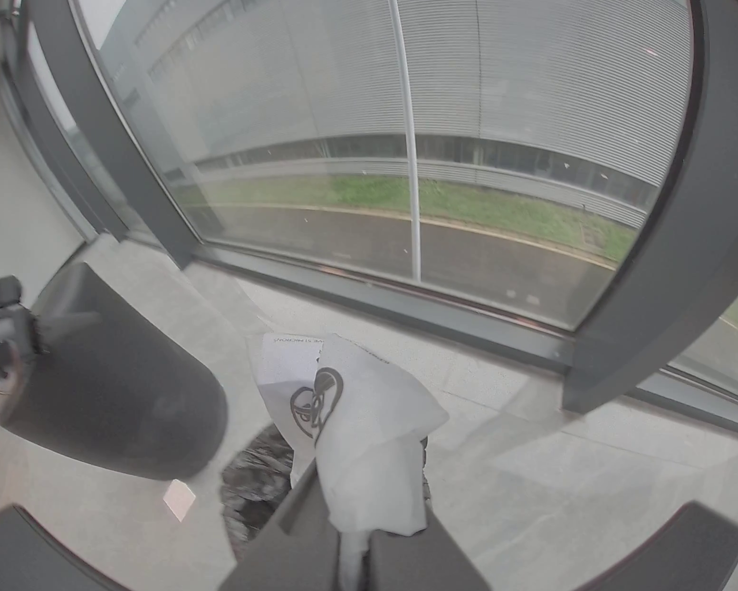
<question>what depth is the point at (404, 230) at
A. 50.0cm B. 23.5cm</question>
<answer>A. 50.0cm</answer>
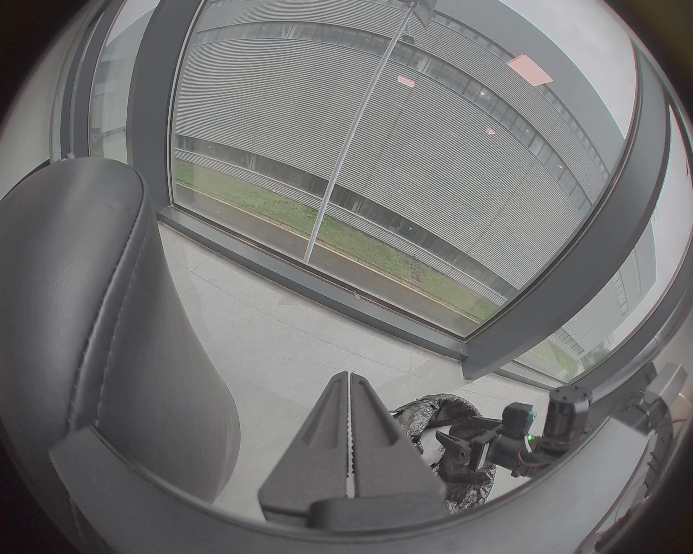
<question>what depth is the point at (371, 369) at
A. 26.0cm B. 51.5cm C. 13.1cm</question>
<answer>B. 51.5cm</answer>
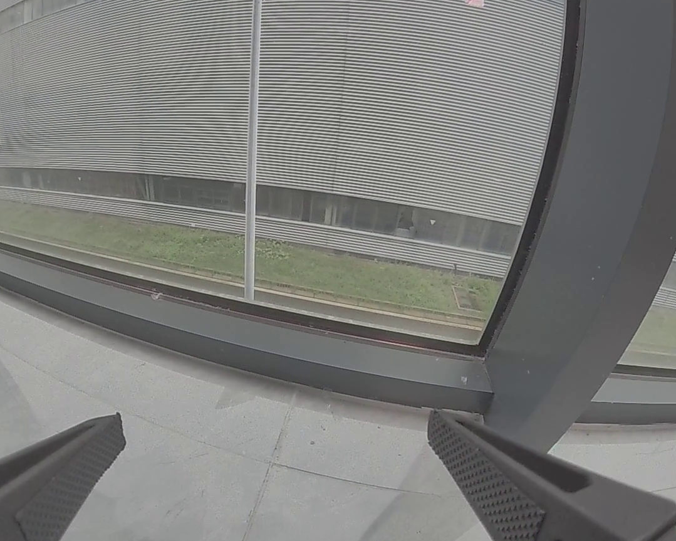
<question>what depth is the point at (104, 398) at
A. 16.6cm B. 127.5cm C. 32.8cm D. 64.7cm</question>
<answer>C. 32.8cm</answer>
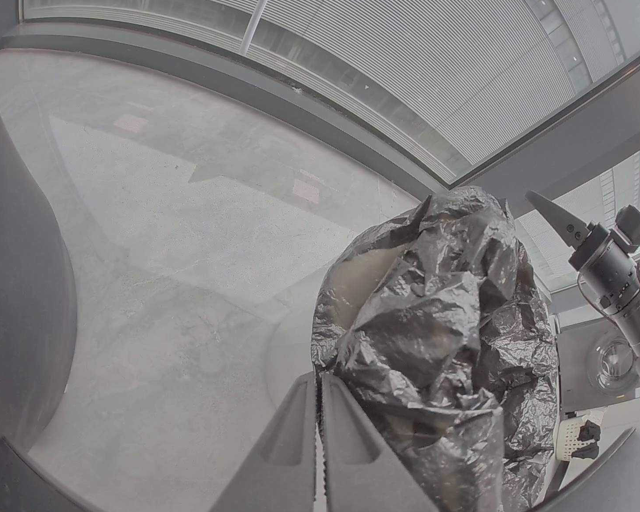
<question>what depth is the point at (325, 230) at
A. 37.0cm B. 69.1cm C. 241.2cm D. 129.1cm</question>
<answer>A. 37.0cm</answer>
